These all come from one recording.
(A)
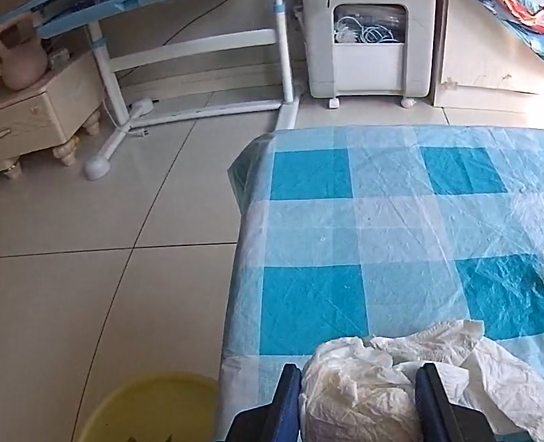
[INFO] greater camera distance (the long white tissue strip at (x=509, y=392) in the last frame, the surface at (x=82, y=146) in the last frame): surface at (x=82, y=146) in the last frame
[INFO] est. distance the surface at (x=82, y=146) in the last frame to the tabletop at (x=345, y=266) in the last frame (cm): 140.1
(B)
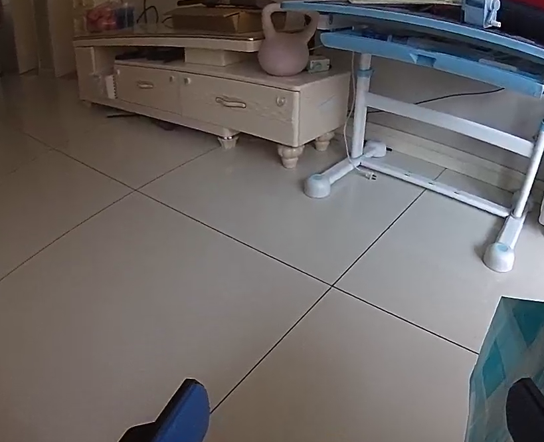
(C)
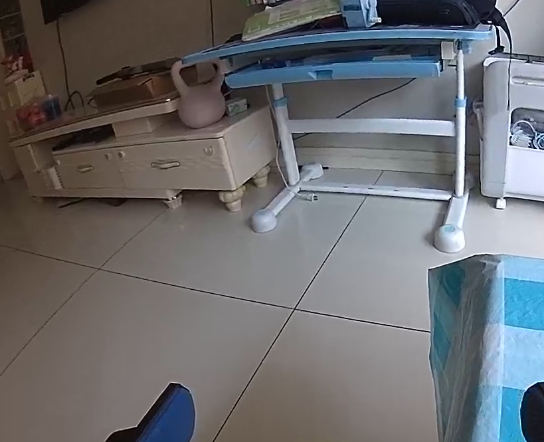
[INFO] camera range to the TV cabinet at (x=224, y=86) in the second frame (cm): 140.7
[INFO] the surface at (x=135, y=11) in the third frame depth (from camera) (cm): 167.2
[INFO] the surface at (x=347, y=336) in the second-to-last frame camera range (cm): 81.4
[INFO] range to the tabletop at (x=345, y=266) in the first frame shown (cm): 23.0
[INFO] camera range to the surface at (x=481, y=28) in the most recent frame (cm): 71.7
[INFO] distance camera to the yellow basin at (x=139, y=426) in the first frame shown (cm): 41.7
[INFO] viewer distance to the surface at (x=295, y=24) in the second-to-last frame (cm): 137.1
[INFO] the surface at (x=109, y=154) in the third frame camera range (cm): 163.2
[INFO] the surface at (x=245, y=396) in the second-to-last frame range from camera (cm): 71.1
